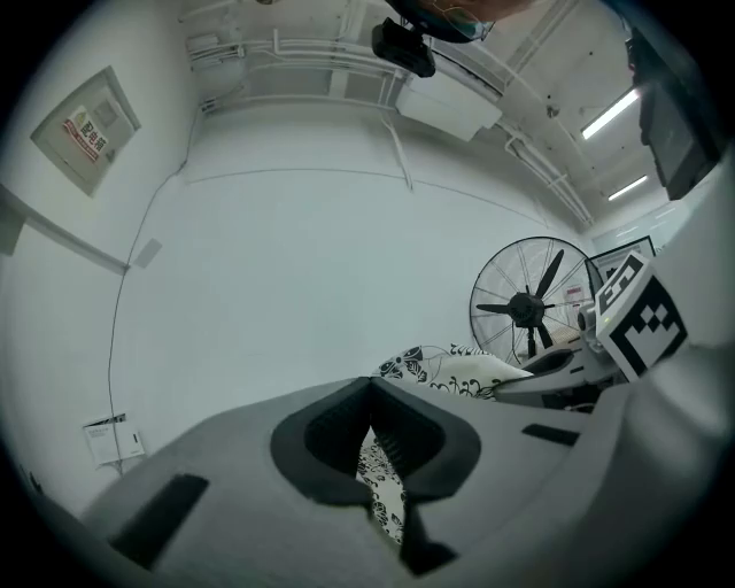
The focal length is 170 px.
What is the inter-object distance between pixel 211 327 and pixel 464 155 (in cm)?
277.9

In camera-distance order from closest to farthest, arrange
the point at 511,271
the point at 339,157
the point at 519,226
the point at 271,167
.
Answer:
the point at 511,271, the point at 271,167, the point at 339,157, the point at 519,226

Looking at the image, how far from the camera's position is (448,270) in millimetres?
1111

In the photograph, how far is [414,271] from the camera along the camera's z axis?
3.395 feet

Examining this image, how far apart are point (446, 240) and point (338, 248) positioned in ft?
2.555

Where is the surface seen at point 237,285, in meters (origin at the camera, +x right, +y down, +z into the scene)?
(-0.668, -0.043, 0.762)

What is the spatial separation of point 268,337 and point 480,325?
1.232m

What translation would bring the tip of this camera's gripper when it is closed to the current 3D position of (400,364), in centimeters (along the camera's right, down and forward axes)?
(4.3, 5.8, 14.9)

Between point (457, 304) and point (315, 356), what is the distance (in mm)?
917

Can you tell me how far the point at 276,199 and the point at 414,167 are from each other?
3.749ft

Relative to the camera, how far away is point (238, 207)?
84.3cm

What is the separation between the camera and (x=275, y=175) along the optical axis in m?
0.948

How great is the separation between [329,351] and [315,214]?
0.784 m

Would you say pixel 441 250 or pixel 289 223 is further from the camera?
pixel 441 250

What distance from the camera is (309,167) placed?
1019 mm

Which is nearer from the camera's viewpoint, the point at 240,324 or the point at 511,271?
the point at 240,324

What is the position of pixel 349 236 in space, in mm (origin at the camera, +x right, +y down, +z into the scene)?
(-108, -339, 981)

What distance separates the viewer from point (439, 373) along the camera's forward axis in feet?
0.694

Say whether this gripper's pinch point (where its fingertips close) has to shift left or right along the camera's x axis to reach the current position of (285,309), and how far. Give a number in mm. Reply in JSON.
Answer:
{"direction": "left", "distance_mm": 415}

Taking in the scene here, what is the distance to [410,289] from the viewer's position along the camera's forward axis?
1.001 m

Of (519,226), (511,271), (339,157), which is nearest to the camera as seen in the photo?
(511,271)

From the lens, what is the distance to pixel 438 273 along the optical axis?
108.1cm

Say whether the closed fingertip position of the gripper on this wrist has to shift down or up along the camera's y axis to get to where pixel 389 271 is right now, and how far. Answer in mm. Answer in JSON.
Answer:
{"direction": "up", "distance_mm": 182}

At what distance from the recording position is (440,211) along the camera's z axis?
1.228 metres

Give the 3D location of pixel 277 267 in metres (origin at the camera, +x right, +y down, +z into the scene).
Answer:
(-0.472, -0.140, 0.838)

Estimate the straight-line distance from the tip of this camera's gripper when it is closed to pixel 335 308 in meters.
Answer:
0.778

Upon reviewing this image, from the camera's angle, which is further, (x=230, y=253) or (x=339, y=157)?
(x=339, y=157)
